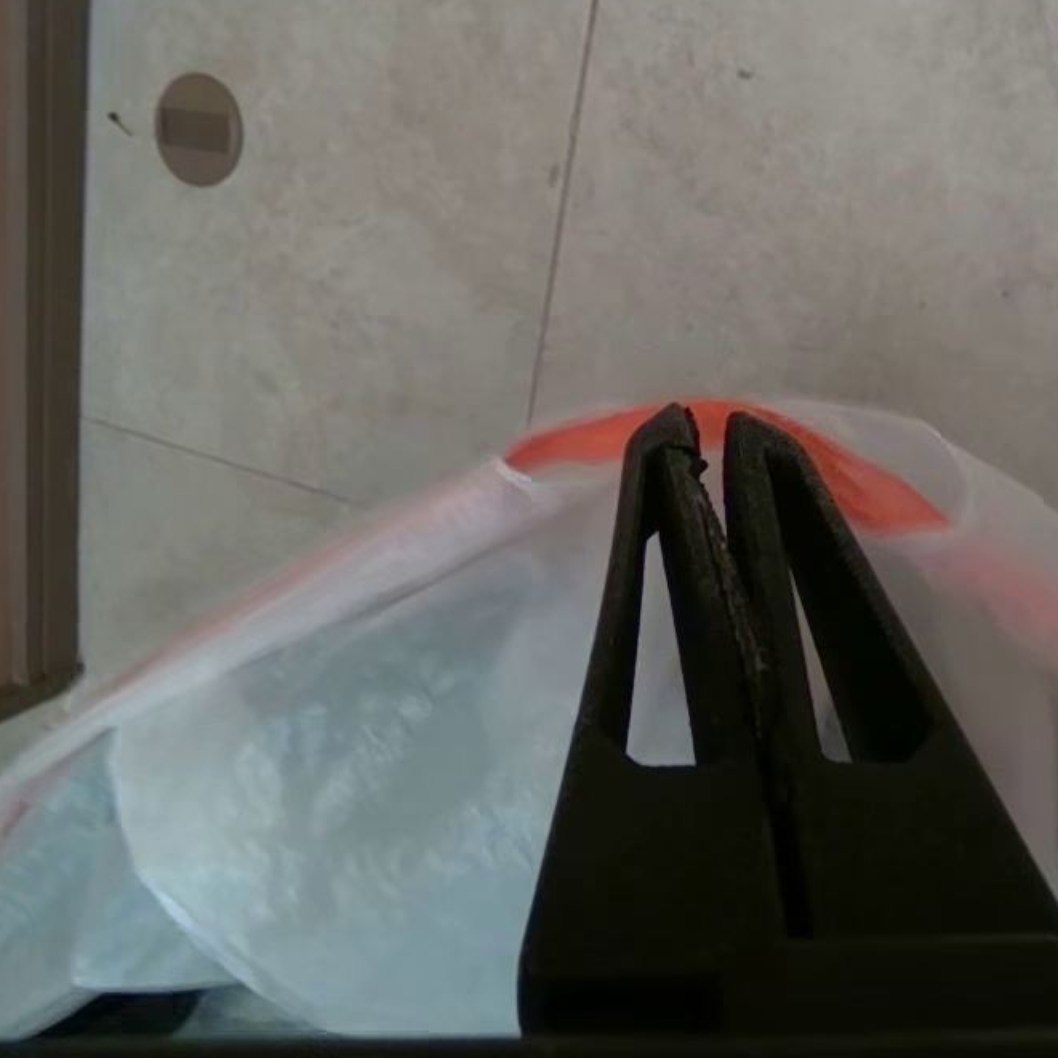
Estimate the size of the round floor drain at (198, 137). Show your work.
Physical span: about 6.0 cm
Endpoints: (198, 74), (198, 186)
Span in the image = 186 - 74 = 112 px
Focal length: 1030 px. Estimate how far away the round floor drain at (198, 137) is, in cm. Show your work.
Depth = focal length * physical span / span in the image = 1030 * 6.0 / 112 = 55.2 cm
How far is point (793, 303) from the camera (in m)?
0.472
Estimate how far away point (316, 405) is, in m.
0.580
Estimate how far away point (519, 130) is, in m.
0.504
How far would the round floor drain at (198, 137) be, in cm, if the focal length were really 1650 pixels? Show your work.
Depth = focal length * physical span / span in the image = 1650 * 6.0 / 112 = 88.4 cm
